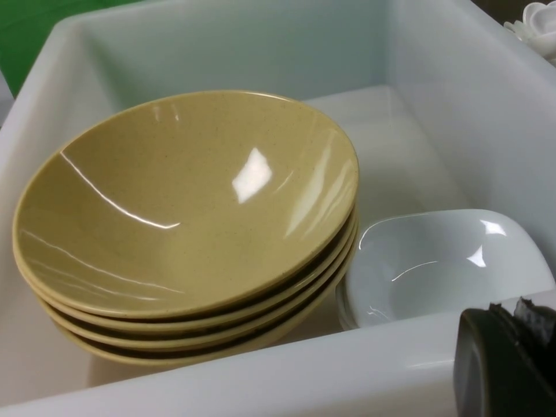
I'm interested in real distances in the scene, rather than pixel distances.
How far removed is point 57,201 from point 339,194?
195mm

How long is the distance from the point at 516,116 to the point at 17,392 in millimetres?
371

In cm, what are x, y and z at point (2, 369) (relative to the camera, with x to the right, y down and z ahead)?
(-15.5, 9.1, 30.4)

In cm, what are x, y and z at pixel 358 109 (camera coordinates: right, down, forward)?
(9.8, -12.0, 62.9)

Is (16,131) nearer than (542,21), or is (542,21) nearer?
(16,131)

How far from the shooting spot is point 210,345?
0.950 ft

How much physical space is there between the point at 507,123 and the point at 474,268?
4.77 inches

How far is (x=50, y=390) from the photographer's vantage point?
13.60 inches

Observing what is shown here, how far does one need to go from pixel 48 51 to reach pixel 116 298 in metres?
0.31

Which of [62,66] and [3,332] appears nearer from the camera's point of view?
[3,332]

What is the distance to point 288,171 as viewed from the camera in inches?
16.04

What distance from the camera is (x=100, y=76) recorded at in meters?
0.60

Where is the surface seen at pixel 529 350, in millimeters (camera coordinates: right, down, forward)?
(48, 27, 97)

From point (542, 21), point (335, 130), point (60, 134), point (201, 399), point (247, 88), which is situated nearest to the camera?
point (201, 399)

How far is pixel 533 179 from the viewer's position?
36.2cm

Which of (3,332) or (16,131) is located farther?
(16,131)

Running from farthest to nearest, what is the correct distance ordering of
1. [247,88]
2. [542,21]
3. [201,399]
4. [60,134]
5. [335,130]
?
[247,88]
[542,21]
[60,134]
[335,130]
[201,399]

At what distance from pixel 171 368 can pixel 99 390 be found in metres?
0.10

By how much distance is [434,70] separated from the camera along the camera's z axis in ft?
1.67

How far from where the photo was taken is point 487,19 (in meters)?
0.42

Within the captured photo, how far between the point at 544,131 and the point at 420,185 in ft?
0.57

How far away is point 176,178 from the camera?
0.43m

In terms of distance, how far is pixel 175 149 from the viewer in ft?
1.42
